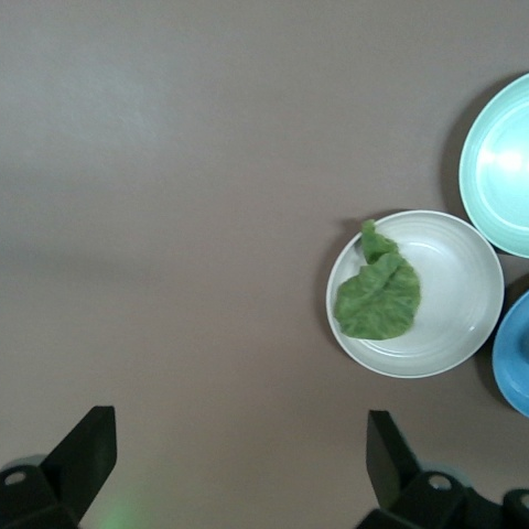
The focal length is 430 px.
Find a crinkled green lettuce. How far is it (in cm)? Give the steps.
Location: (377, 303)
Opposite edges: (363, 339), (397, 246)
Apparent span = sqrt((397 - 363)^2 + (339 - 246)^2) = 99 px
Actual span: about 11.6 cm
Depth = focal length * actual span / apparent span = 430 * 11.6 / 99 = 50.4 cm
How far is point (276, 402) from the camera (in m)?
0.547
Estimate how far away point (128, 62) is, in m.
0.457
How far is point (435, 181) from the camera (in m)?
0.474
